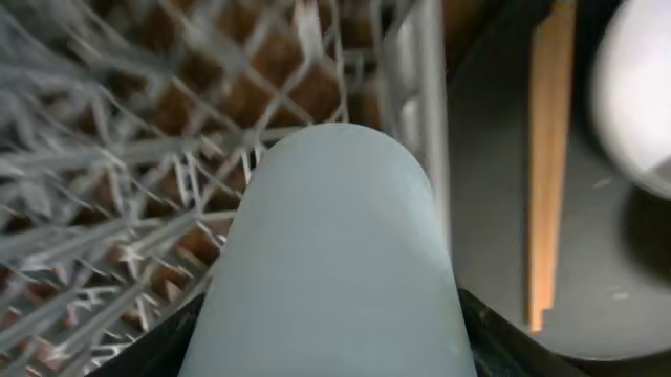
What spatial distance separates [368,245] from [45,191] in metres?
0.288

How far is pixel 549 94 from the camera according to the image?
0.253m

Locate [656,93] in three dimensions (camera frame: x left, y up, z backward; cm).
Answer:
(-24.1, 7.2, -25.3)

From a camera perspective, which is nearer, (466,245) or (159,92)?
(159,92)

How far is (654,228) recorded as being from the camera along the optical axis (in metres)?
0.273

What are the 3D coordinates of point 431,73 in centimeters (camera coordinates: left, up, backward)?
(-4.4, 5.4, -15.8)

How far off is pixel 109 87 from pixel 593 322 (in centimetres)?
42.9

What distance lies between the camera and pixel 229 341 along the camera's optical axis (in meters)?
0.066

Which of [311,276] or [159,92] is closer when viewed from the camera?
[311,276]

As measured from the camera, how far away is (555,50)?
0.248m

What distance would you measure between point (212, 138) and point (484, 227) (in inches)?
8.73

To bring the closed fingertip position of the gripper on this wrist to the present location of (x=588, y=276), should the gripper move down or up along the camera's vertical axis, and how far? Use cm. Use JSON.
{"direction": "down", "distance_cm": 3.9}

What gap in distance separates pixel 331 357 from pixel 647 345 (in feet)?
1.209

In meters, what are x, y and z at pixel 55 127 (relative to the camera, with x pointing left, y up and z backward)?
(0.207, 0.046, -0.248)

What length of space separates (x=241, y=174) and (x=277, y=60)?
0.285 feet

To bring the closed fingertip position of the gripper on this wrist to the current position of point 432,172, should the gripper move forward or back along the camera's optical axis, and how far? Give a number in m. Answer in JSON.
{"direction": "forward", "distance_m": 0.073}

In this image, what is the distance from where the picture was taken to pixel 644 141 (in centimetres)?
25.8

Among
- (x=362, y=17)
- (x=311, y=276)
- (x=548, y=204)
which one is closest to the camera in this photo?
(x=311, y=276)

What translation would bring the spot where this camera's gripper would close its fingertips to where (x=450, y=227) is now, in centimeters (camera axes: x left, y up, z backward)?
(-9.2, 0.3, -17.6)

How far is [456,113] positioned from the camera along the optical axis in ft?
0.839

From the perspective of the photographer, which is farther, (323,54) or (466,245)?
(466,245)

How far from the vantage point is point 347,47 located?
0.240 m

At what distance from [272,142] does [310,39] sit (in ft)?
0.257

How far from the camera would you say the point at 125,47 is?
24.1cm

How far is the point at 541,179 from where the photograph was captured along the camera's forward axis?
0.859 feet

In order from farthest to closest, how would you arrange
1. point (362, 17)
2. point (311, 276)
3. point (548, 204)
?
point (548, 204)
point (362, 17)
point (311, 276)

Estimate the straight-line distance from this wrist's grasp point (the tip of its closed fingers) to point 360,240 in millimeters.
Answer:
29
